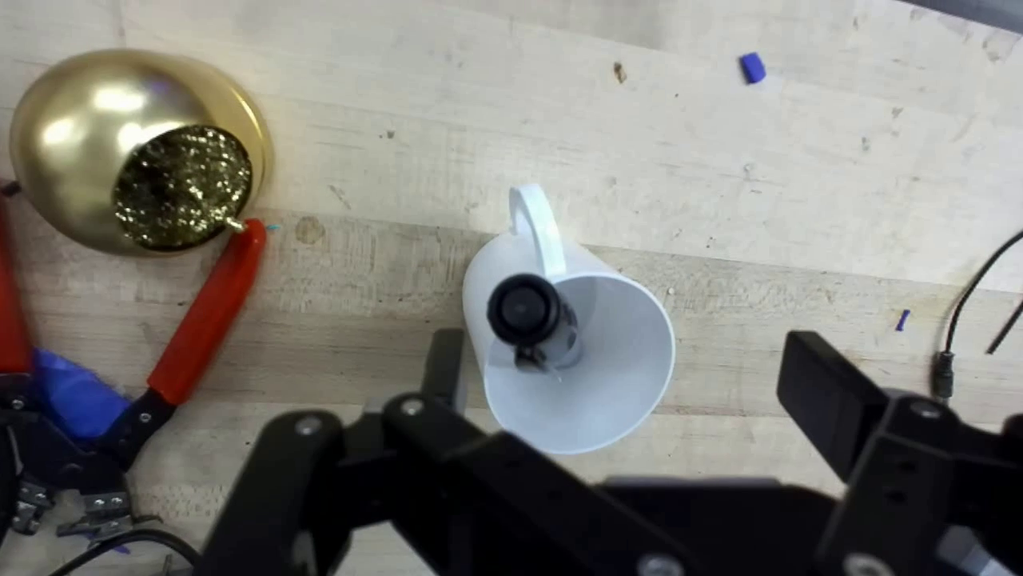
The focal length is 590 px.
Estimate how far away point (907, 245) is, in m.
0.333
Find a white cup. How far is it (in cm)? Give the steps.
Location: (570, 414)
Edges: (472, 260), (641, 421)
Apparent span = √((641 − 472)² + (421 − 260)²) = 233 px
True span ≈ 10.0 cm
Distance from the camera = focal length × true span ÷ apparent span = 590 × 10.0 ÷ 233 = 25.3 cm
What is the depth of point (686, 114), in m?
0.276
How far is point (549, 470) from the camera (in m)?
0.089
